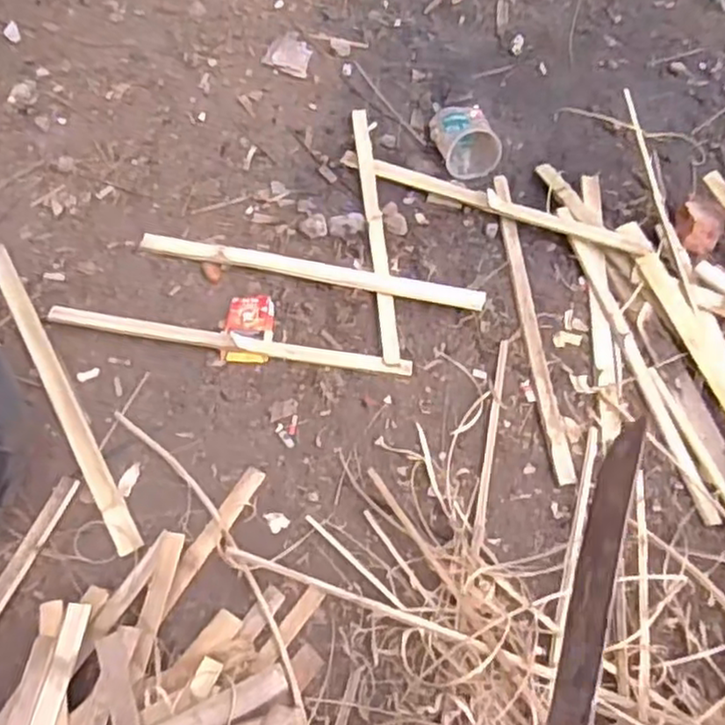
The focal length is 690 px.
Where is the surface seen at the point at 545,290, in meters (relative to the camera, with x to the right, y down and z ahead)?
(0.275, -0.107, 1.040)

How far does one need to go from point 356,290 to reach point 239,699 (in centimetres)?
56.9

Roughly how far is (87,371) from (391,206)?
20.52 inches

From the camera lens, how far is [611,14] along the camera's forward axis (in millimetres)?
1407

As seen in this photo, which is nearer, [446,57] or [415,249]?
[415,249]

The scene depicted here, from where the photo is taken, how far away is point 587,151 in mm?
1197

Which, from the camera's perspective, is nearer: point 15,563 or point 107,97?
point 15,563

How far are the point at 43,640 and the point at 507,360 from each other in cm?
65.3

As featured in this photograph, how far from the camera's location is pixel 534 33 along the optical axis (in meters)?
1.39

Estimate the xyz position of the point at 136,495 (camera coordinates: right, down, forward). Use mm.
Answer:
(-282, 166, 864)

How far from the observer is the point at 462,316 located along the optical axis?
3.281 feet

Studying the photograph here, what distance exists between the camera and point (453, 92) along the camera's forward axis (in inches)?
49.99

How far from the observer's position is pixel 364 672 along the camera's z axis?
75.6 cm

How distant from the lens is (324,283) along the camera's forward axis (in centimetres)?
103.3

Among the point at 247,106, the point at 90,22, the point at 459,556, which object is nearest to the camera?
the point at 459,556

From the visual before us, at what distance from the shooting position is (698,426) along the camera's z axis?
89.5 centimetres

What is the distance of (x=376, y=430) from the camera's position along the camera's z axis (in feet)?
2.97

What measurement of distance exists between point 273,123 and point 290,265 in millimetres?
335

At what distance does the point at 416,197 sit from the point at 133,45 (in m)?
0.70

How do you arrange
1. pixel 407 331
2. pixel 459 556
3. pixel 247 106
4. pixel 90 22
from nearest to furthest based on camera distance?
pixel 459 556, pixel 407 331, pixel 247 106, pixel 90 22

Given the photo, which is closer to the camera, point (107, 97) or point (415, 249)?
point (415, 249)

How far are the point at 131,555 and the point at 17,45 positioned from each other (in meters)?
1.09

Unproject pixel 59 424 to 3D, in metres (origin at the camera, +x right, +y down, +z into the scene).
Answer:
(-0.399, 0.081, 0.913)
